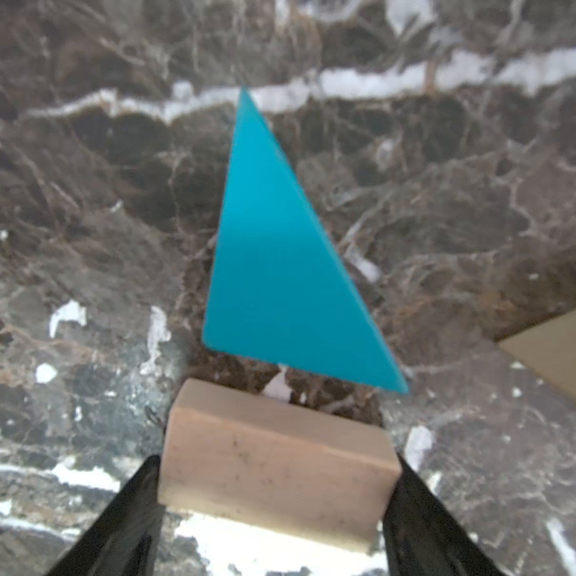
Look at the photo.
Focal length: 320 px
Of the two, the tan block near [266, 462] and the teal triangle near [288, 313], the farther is the tan block.
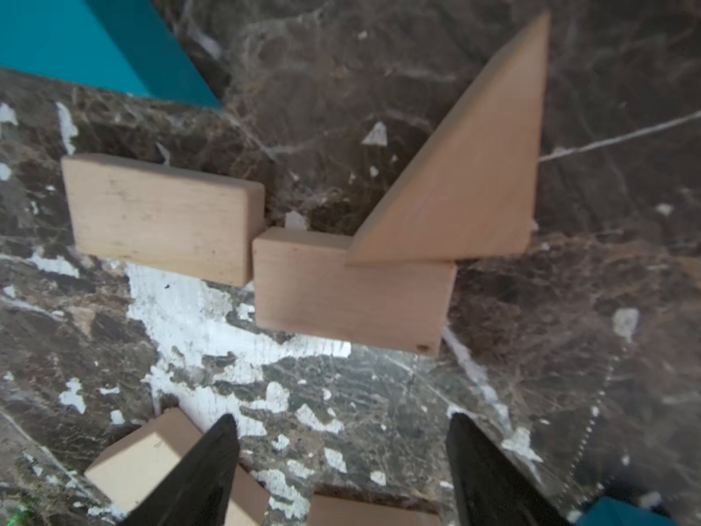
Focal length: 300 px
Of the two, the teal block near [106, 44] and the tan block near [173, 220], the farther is the tan block.
